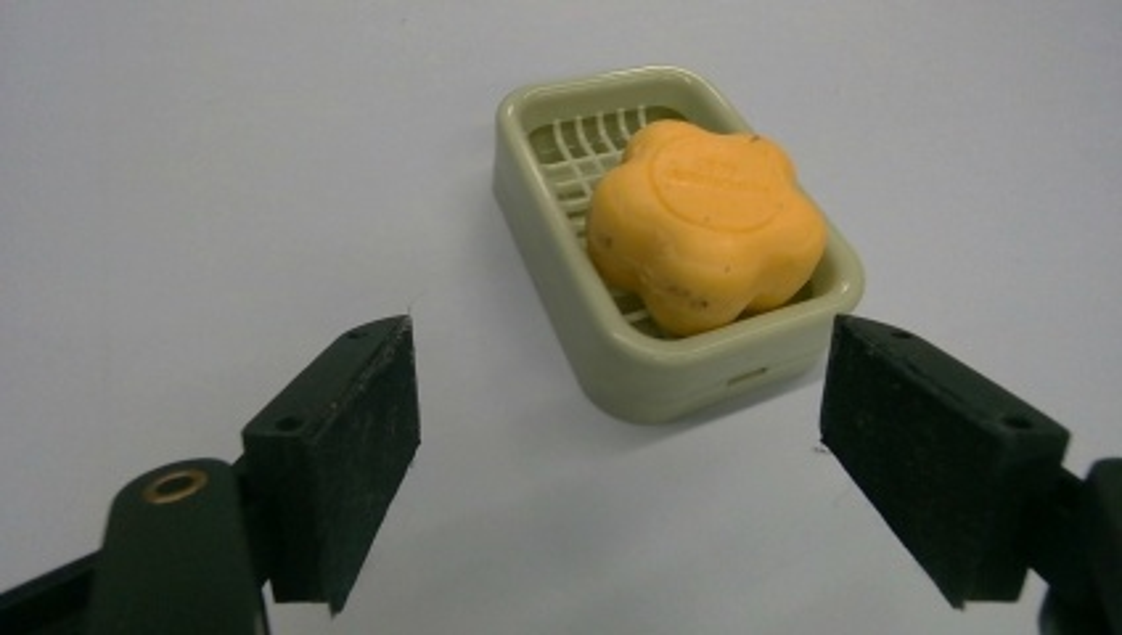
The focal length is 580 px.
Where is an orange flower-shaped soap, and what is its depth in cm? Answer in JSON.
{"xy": [705, 226], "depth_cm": 14.5}
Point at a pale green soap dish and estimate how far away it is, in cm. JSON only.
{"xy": [662, 384], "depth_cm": 15.5}
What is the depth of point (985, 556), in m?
0.067
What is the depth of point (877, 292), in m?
0.207
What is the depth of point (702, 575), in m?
0.147
